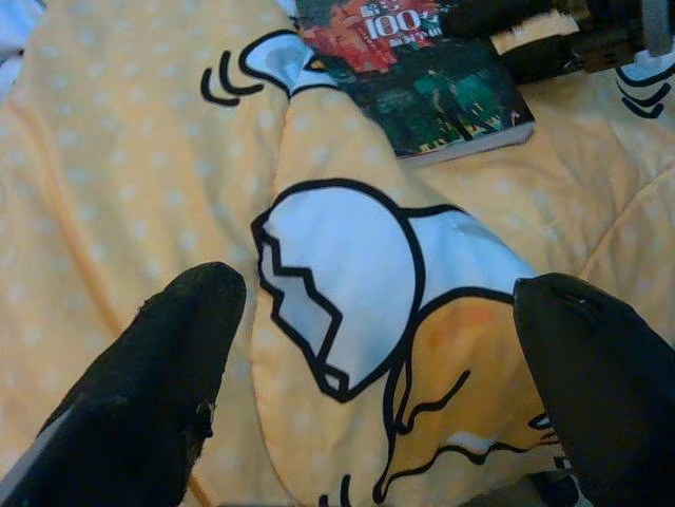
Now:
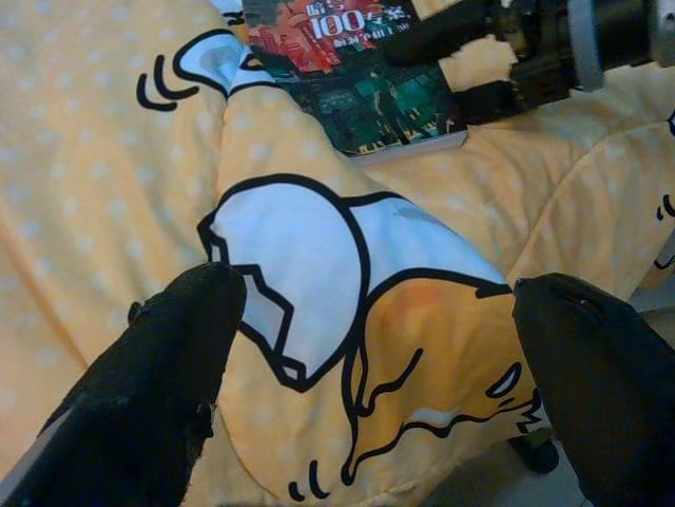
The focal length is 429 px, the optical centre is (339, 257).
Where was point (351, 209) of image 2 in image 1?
[410, 220]
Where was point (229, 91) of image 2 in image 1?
[292, 91]
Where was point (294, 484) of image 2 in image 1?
[325, 497]
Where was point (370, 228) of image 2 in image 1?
[428, 242]
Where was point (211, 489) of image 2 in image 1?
[244, 492]
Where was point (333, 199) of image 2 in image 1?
[393, 208]
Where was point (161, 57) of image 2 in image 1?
[228, 53]
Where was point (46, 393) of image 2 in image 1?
hidden
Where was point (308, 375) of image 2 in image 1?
[350, 386]
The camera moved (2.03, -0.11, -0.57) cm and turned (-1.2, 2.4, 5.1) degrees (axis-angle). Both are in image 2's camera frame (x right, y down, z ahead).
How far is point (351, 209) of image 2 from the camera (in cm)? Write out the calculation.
Same point in image 1: (410, 220)
Lens distortion: small
Corrected for the turn = (410, 220) rotated by (1.2, -2.4, -5.1) degrees = (388, 206)
Disparity in x = 388 − 351 = 37 px
Pixels from centre = 388 − 339 = 49 px
Depth = (focal length × move right − pixels from centre × move ahead) / disparity = (429 × 2.03 − 49 × (-0.57)) / 37 = (870.87 − (-27.93)) / 37 = 898.8 / 37 = 24.3 cm
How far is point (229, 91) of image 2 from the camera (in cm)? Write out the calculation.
Same point in image 1: (292, 91)
Lens distortion: small
Corrected for the turn = (292, 91) rotated by (1.2, -2.4, -5.1) degrees = (258, 85)
Disparity in x = 258 − 229 = 29 px
Pixels from centre = 258 − 339 = -81 px
Depth = (focal length × move right − pixels from centre × move ahead) / disparity = (429 × 2.03 − (-81) × (-0.57)) / 29 = (870.87 − 46.17) / 29 = 824.7 / 29 = 28.4 cm
